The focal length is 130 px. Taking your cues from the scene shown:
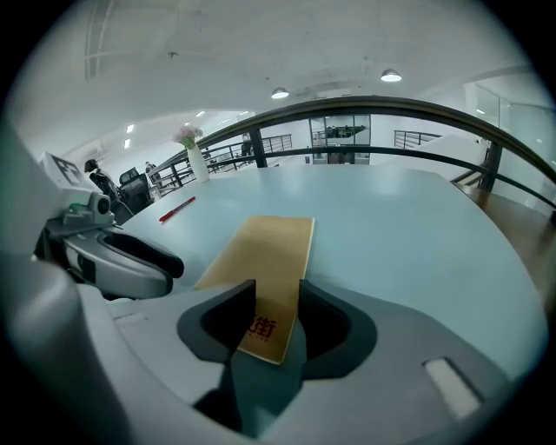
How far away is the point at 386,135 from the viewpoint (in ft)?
14.83

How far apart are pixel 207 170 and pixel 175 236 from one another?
516 mm

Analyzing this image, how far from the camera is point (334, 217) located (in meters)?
0.20

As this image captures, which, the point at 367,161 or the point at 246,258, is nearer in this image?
the point at 246,258

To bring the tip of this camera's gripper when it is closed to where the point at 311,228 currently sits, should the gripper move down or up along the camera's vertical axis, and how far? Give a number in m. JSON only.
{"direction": "up", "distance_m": 0.038}

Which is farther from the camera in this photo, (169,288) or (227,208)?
(227,208)

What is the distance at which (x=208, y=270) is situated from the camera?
0.472ft

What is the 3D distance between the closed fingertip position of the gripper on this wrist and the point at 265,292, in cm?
2.1

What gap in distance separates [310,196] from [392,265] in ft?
0.65

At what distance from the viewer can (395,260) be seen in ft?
0.37

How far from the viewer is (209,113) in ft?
14.55

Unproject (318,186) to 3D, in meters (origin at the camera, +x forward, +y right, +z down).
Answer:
(0.315, 0.100, -0.077)

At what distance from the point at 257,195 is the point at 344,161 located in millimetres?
7533

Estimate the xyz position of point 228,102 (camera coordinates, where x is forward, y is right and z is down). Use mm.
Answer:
(3137, -1542, -3545)

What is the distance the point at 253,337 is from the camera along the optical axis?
0.283 feet

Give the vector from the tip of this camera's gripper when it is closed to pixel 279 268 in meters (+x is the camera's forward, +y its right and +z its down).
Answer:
(0.023, 0.008, -0.001)

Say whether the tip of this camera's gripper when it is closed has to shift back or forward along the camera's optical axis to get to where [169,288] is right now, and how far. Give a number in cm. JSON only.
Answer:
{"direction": "back", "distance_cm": 2.2}

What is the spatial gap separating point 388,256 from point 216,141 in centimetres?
110.5

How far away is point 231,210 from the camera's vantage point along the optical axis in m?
0.28

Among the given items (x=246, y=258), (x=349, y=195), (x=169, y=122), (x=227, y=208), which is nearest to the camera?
(x=246, y=258)

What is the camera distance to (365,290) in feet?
0.33

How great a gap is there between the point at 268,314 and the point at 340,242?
116 mm

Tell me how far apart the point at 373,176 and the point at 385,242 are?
0.902 ft

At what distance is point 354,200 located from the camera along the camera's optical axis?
0.761ft

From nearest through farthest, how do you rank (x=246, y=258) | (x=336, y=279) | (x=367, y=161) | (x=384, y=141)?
(x=336, y=279), (x=246, y=258), (x=384, y=141), (x=367, y=161)

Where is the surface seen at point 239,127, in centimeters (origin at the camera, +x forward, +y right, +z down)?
(70.2, -23.9, -55.3)
